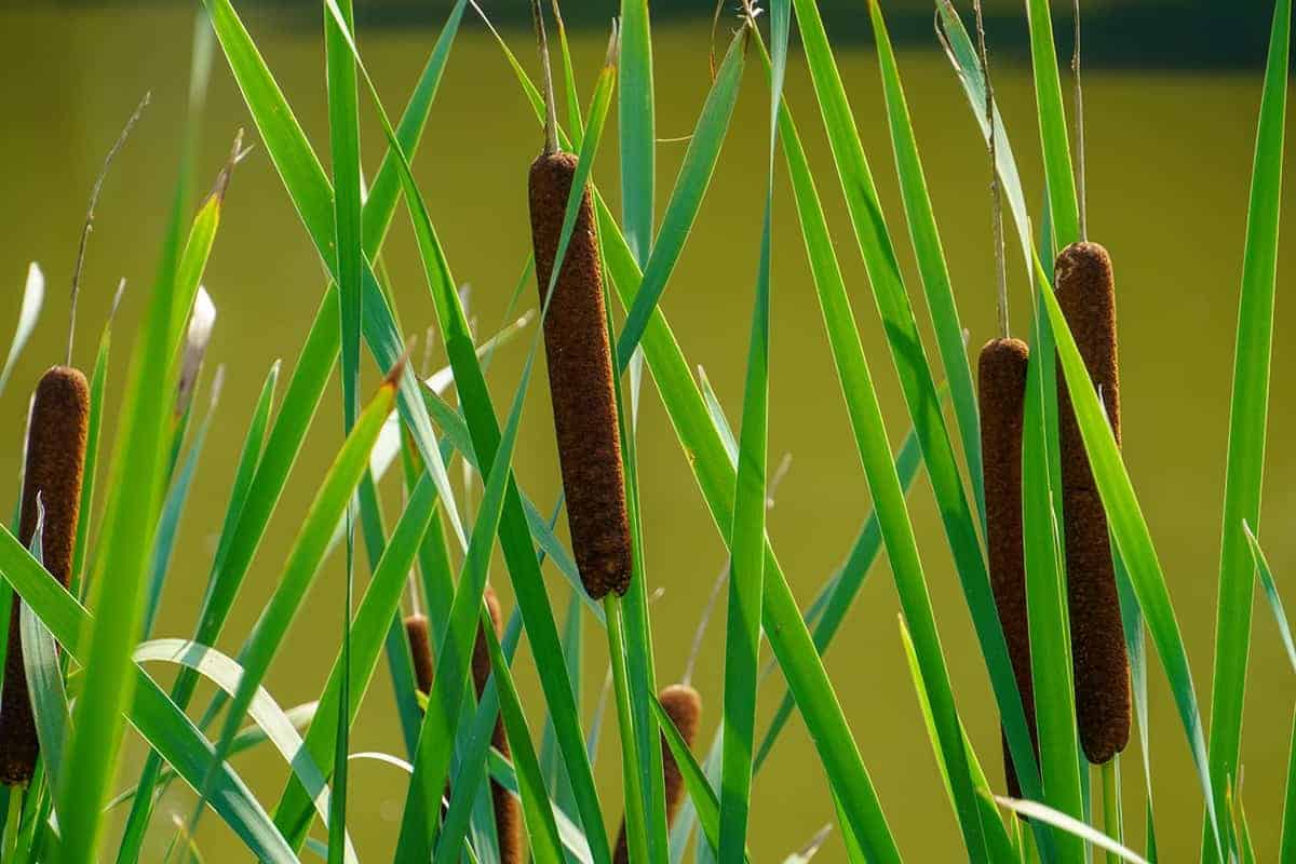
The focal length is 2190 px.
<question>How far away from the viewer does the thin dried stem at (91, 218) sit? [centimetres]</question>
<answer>88.6 cm</answer>
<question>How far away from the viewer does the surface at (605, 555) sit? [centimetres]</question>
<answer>76.3 cm</answer>
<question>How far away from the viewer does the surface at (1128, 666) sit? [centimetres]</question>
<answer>81.5 cm</answer>
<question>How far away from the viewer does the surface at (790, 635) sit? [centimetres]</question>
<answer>78.3 cm</answer>
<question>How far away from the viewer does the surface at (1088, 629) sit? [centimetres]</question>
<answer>80.8 cm</answer>
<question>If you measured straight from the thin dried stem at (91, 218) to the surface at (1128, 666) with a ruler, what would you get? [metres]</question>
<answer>0.445 m</answer>
